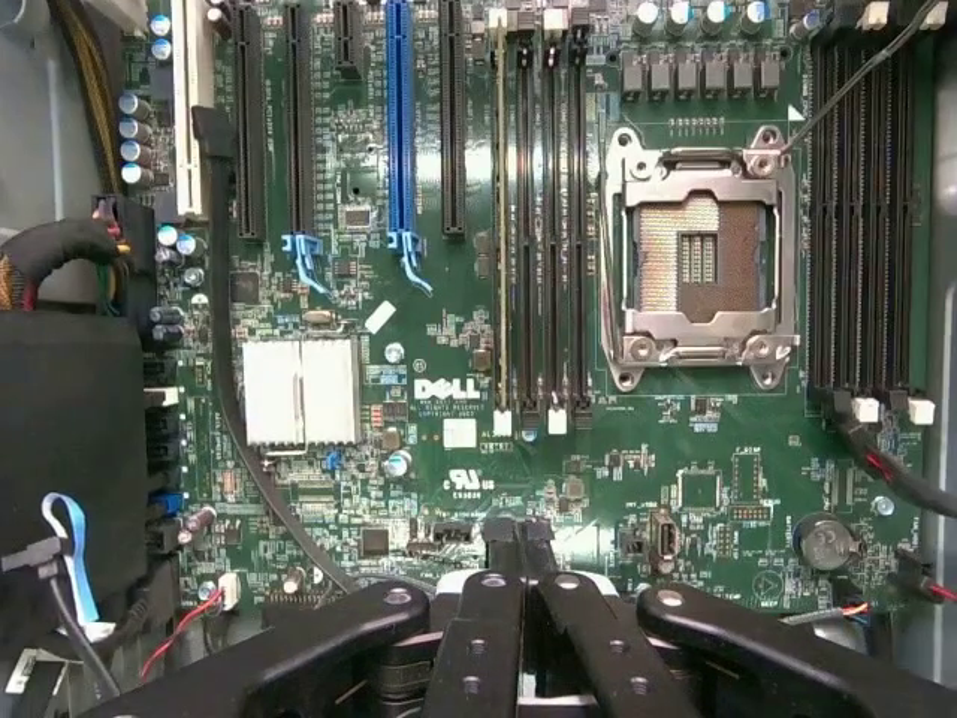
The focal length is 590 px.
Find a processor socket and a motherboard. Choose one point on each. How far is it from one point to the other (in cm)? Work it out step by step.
Processor socket: pixel (696, 258), depth ≈ 23.2 cm
Motherboard: pixel (540, 284), depth ≈ 23.4 cm
Gap in the image plane ≈ 6.2 cm
Depth gap = 23.4 - 23.2 = 0.2 cm
Straight-line distance = √(gap in the image plane² + depth gap²) = √(6.2² + 0.2²) = 6.2 cm
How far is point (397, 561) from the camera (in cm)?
24.4
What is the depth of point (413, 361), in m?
0.24
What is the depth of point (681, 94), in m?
0.23
